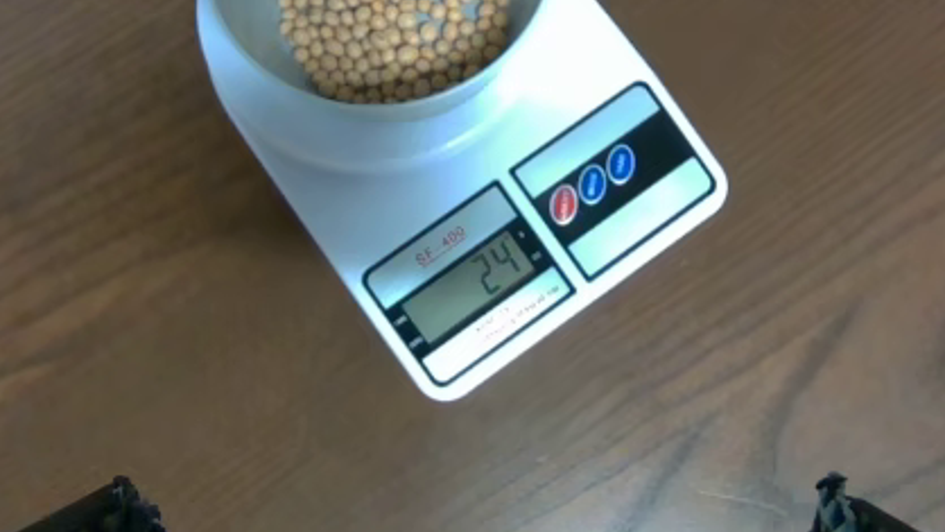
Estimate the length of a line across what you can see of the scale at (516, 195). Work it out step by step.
Physical size ≈ 15.1 cm
Opposite edges: (295, 211), (595, 0)
Size in the image = √((595 - 295)² + (211 - 0)²) = 367 px
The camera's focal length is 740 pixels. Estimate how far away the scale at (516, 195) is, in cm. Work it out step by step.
Distance = focal length · physical size / size in the image = 740 · 15.1 / 367 = 30.4 cm
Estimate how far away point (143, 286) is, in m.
0.31
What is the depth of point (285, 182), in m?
0.29
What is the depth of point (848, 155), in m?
0.32
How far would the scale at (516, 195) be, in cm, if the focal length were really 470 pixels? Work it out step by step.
Distance = focal length · physical size / size in the image = 470 · 15.1 / 367 = 19.3 cm
